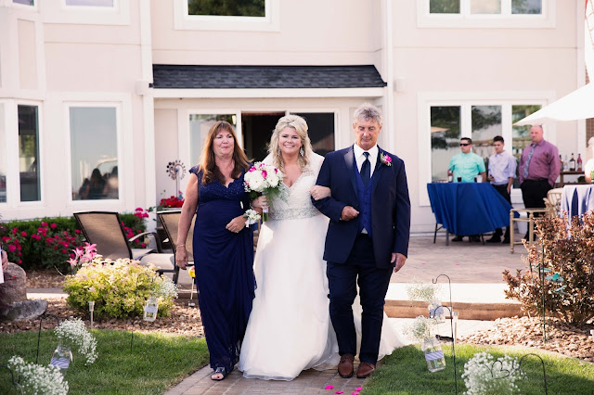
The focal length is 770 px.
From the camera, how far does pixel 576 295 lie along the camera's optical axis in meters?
6.59

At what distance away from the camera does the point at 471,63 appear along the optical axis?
15211 mm

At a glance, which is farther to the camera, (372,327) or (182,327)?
(182,327)

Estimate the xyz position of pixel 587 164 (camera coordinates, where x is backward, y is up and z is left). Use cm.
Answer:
(-911, 39, -345)

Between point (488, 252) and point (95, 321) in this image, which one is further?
point (488, 252)

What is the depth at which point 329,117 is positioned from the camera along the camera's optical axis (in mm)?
15477

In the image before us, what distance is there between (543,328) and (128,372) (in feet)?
11.5

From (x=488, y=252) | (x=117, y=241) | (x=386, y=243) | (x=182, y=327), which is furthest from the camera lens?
(x=488, y=252)

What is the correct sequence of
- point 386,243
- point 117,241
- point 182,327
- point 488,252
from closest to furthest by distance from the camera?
point 386,243, point 182,327, point 117,241, point 488,252

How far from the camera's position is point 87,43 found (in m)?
13.6

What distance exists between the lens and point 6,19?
12375 millimetres

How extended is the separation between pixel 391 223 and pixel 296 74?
9775 millimetres

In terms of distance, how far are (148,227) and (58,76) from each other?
3063 millimetres

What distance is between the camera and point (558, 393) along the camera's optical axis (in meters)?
4.85

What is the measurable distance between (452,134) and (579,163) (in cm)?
249

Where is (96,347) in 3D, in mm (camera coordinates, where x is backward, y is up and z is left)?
(-6340, -1235, 1656)

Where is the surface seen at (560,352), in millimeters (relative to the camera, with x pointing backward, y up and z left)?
(-6043, -1221, -2067)

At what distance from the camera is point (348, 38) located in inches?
611

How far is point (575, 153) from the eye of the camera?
50.0ft

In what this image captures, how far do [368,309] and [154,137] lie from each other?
9502 millimetres

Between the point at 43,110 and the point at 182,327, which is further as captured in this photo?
the point at 43,110

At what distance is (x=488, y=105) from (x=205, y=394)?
11.5 m

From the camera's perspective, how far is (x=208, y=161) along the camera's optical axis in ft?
19.3
